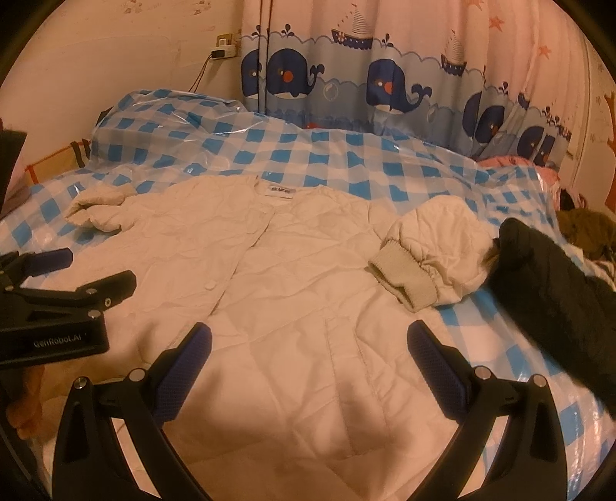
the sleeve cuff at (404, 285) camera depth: 277 mm.
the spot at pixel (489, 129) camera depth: 694 mm.
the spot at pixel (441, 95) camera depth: 666 mm.
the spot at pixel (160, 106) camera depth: 551 mm.
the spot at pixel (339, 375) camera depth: 188 mm.
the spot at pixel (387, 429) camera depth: 144 mm.
